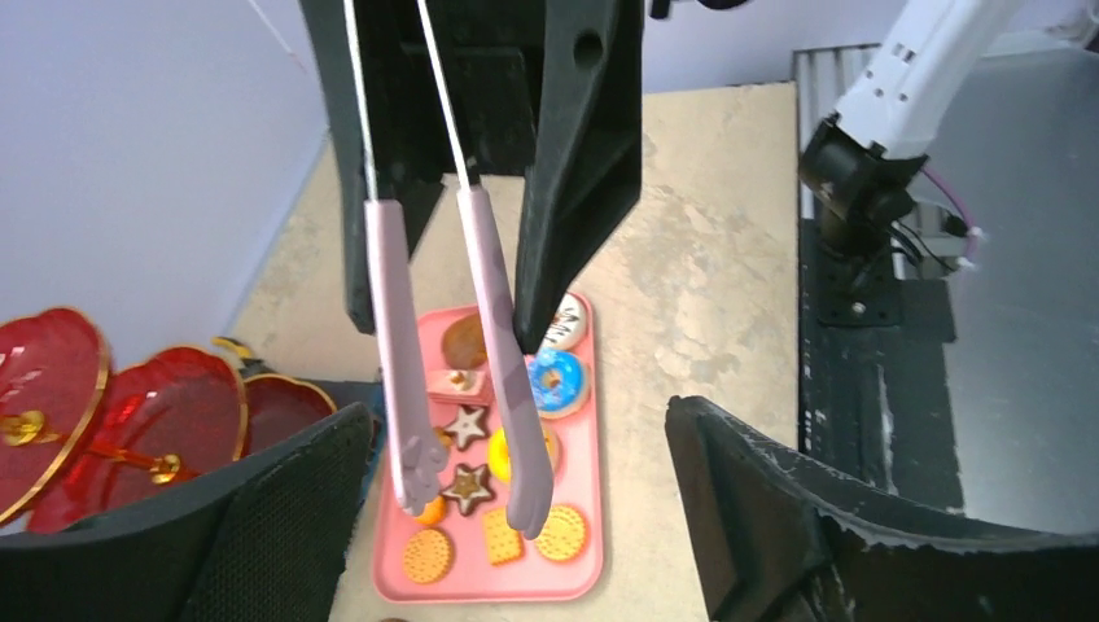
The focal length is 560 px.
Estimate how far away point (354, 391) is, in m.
0.583
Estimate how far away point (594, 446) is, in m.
0.523
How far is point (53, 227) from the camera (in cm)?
58.5
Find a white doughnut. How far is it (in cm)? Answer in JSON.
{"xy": [566, 331], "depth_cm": 56.9}
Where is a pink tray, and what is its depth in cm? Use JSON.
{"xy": [532, 579], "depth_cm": 48.2}
